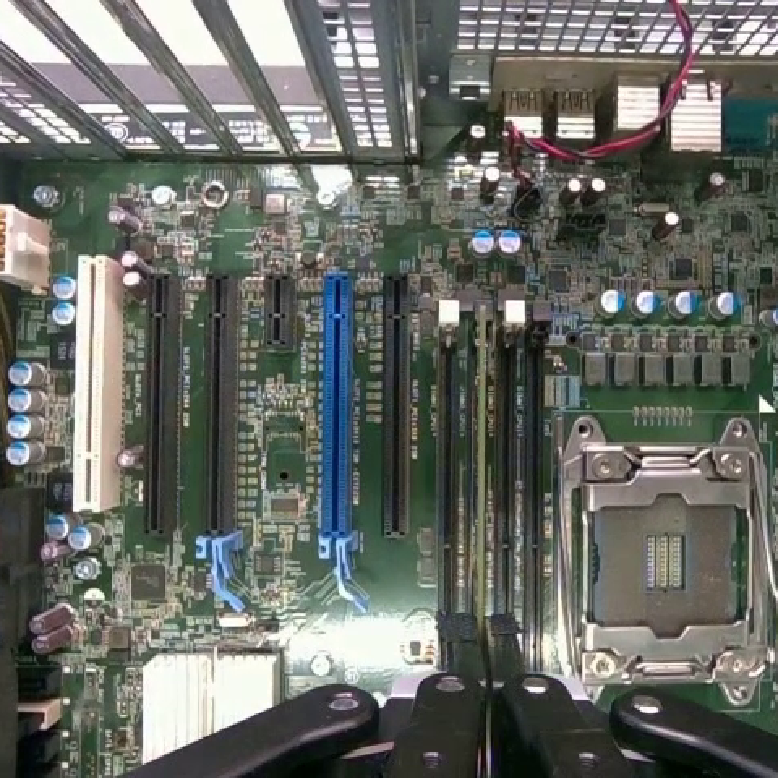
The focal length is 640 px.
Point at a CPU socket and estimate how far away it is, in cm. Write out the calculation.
Position in the image: (673, 600)
Endpoints: (671, 444), (671, 681)
Span in pixels = 681 − 444 = 237 px
Real span ≈ 8.3 cm
Depth = focal length × real span / span in pixels = 640 × 8.3 / 237 = 22.4 cm
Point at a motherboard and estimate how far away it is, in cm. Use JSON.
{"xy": [378, 428], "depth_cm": 22.6}
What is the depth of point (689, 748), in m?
0.08
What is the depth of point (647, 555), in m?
0.23
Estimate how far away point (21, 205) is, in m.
0.23
